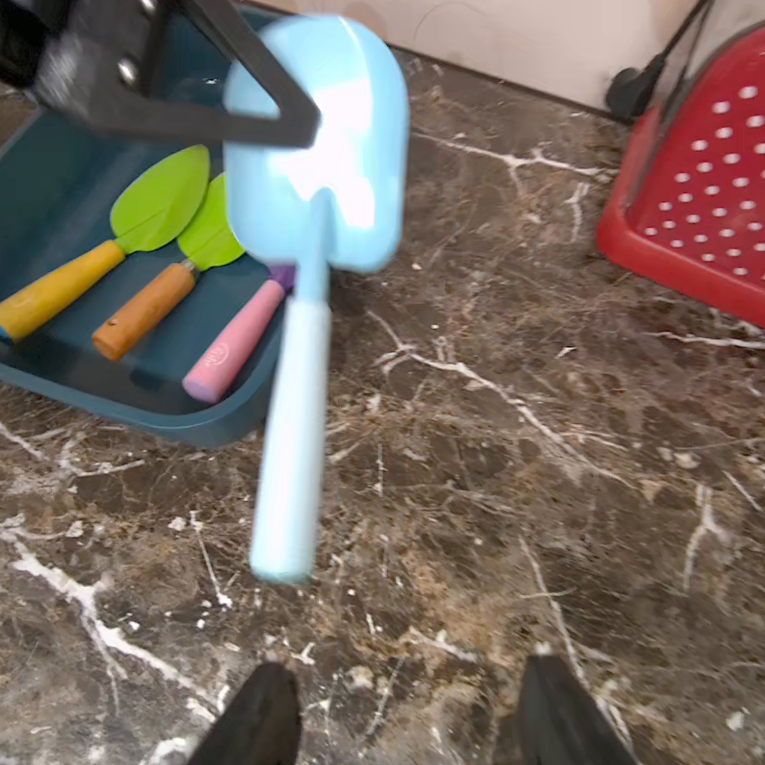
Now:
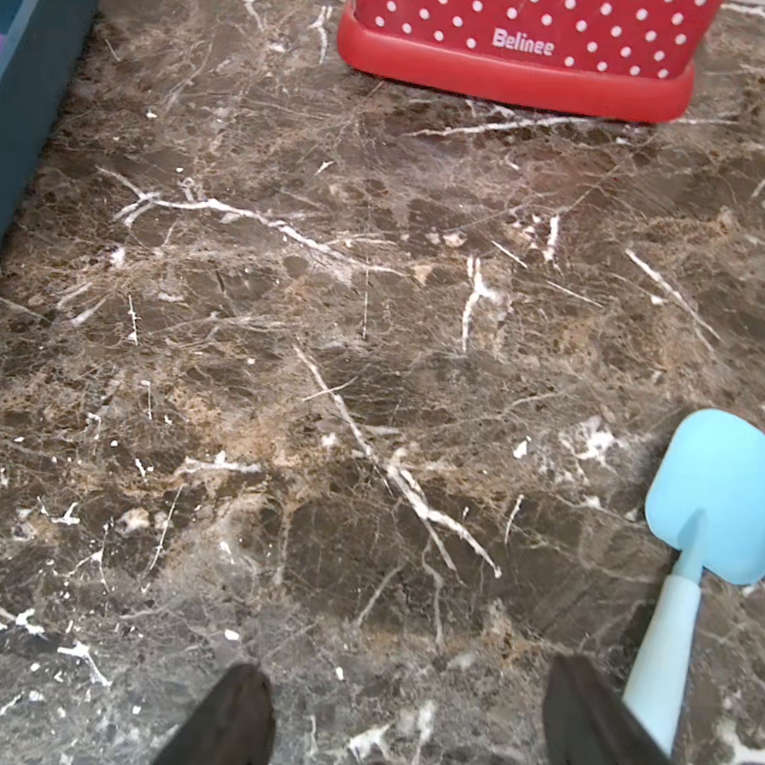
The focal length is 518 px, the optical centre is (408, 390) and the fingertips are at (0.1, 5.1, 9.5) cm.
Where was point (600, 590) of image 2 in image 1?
out of view
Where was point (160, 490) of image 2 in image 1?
[385, 654]
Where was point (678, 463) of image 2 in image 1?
out of view
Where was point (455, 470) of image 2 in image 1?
[664, 723]
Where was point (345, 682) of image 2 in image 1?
out of view
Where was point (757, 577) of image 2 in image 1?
out of view
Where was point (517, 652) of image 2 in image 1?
out of view
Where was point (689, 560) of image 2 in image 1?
out of view
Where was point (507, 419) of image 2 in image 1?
[723, 681]
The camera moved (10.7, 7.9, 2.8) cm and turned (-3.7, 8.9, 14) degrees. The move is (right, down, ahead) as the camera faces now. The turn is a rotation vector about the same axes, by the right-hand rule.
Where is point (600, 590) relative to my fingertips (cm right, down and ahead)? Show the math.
In image 1: out of view, so can't triangulate
Depth ~ 28.0 cm
Right of the camera ~ 10.4 cm
Down from the camera ~ 10.1 cm
Offset = (right, down, depth) - fingertips = (10.4, 10.1, 28.0) - (0.1, 5.1, 9.5) = (10.3, 5.0, 18.5) cm
Between the fingers? no
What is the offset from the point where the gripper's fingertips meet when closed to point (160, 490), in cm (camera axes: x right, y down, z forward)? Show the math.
In image 1: (385, 654)
Lens distortion: small
Without the rotation = (385, 654) rotated by (3.7, -8.9, -14) degrees = (366, 623)
Disparity in x = 366 - 160 = 206 px
Pixels from centre = 366 - 408 = -42 px
Depth = (focal length * move right - pixels from centre * move ahead) / disparity = (518 * 10.7 - (-42) * 2.8) / 206 = (5542.6 - (-117.6)) / 206 = 5660.2 / 206 = 27.5 cm
Right of the camera ~ -13.2 cm
Down from the camera ~ 5.0 cm
Offset = (right, down, depth) - fingertips = (-13.2, 5.0, 27.5) - (0.1, 5.1, 9.5) = (-13.3, -0.1, 18.0) cm
Between the fingers? no
